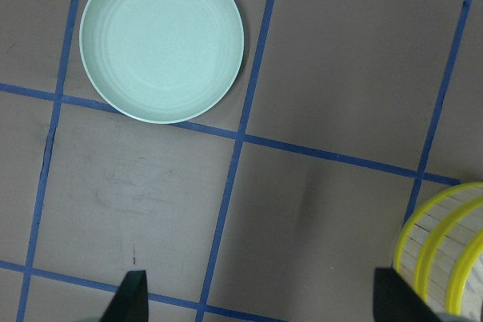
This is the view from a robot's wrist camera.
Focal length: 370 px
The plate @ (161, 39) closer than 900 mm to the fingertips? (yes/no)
Yes
